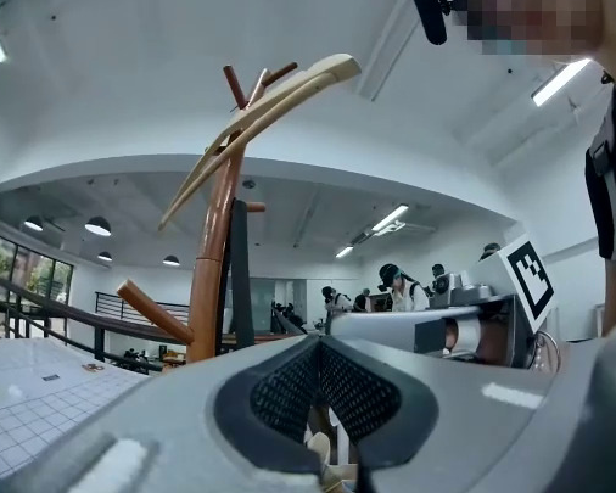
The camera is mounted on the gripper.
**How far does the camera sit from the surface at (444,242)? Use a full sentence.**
The camera's distance to the surface at (444,242) comes out to 11.5 feet.

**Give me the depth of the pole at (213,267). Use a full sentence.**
Along the camera's viewing axis, the pole at (213,267) is 0.7 feet out.

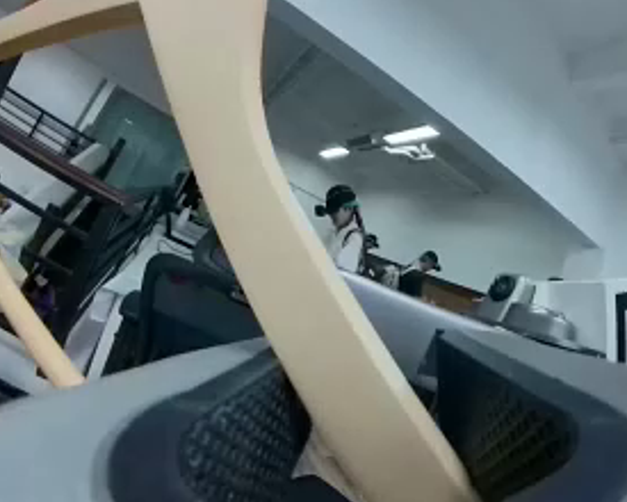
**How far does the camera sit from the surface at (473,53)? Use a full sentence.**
The camera's distance to the surface at (473,53) comes out to 5.8 feet.

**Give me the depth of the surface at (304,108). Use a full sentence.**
Along the camera's viewing axis, the surface at (304,108) is 17.7 feet out.

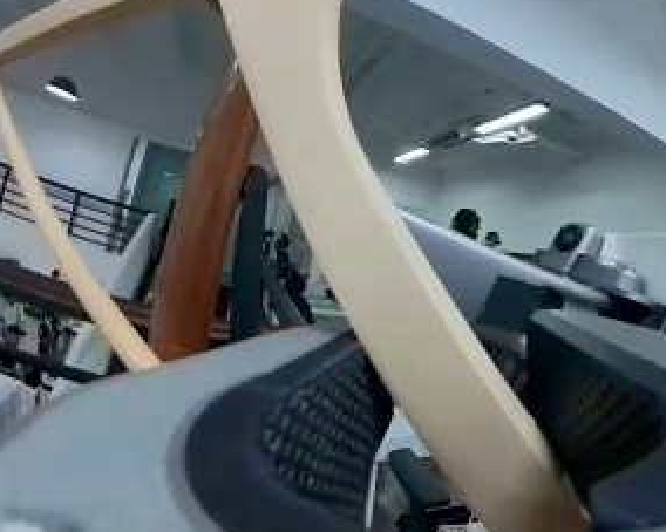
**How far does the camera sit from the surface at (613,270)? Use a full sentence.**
The camera's distance to the surface at (613,270) comes out to 0.4 feet.

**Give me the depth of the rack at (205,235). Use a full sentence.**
Along the camera's viewing axis, the rack at (205,235) is 0.6 feet out.

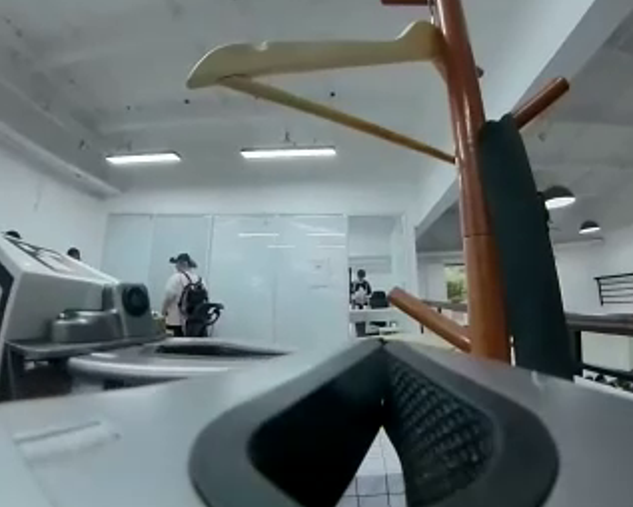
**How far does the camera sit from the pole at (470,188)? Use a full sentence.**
The camera's distance to the pole at (470,188) comes out to 0.7 feet.

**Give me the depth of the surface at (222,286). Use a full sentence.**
Along the camera's viewing axis, the surface at (222,286) is 15.8 feet out.

